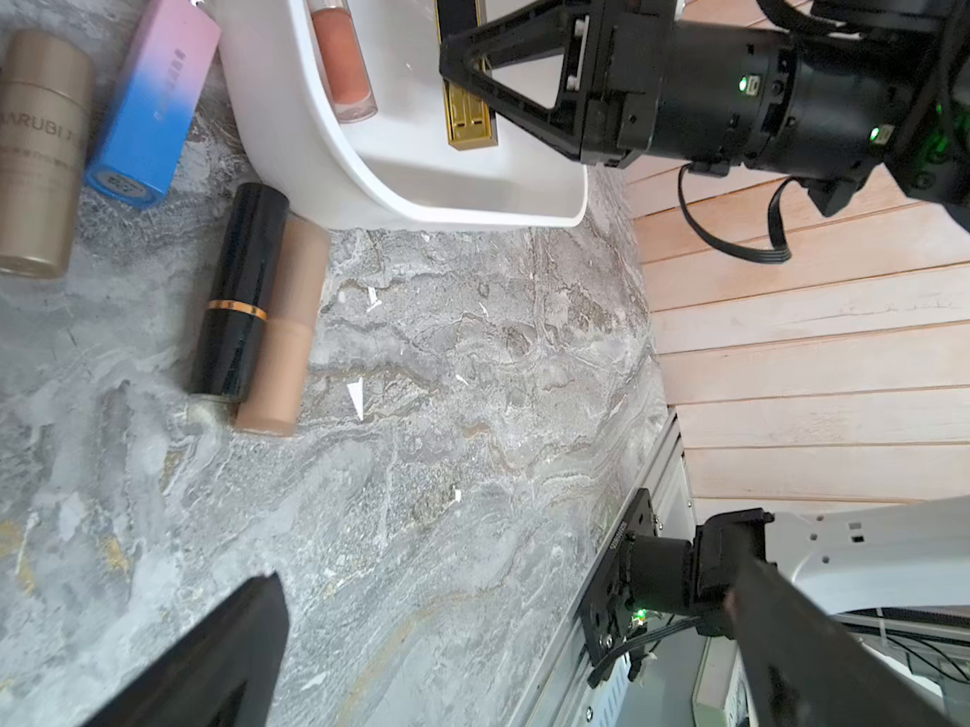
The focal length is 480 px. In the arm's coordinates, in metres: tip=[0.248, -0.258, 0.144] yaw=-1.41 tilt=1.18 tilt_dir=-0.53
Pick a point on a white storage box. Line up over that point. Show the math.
White storage box: pixel (339, 156)
Going straight down, the gripper lands at: (191, 548)
Gap right in the picture ≈ -0.007 m (measured parallel to the ground, though from here the point appears right of the landing spot)
Gap up in the picture ≈ 0.116 m
Picture right, in the arm's axes = (cos(yaw), sin(yaw)) = (cos(-1.41), sin(-1.41)) = (0.160, -0.987)
Picture up, in the arm's axes = (-sin(yaw), cos(yaw)) = (0.987, 0.160)
Move = gap right · picture right + gap up · picture up = -0.007 · (0.160, -0.987) + 0.116 · (0.987, 0.160) = (0.113, 0.025) m
Goal = tip + move = (0.248, -0.258) + (0.113, 0.025) = (0.361, -0.233) m
Distance to move = √(0.113² + 0.025²) = 0.116 m
Lined up before the move (within 0.02 m)? 0.116 ≥ 0.02, so no
